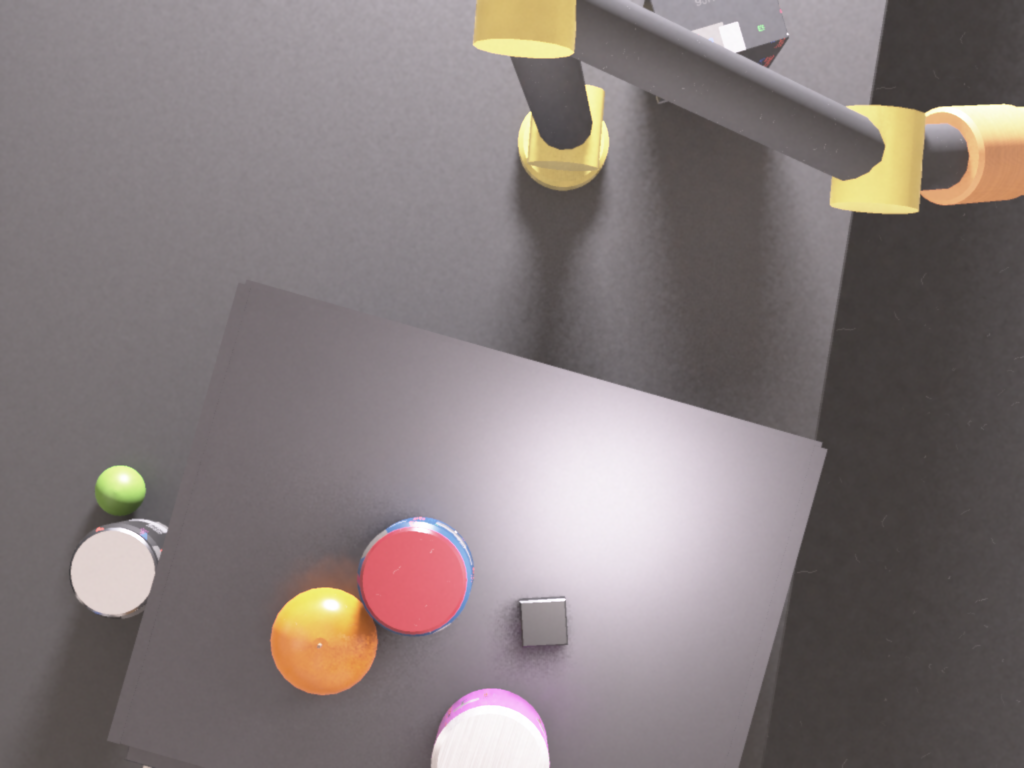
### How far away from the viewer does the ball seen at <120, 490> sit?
6.5 feet

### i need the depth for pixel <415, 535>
4.7 feet

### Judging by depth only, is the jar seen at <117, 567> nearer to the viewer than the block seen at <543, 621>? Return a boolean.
False

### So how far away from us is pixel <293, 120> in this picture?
6.6 feet

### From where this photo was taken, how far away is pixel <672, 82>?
4.6 feet

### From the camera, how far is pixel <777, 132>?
4.8 feet

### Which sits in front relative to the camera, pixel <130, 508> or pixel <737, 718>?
Pixel <737, 718>

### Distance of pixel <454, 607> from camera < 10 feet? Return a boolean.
True

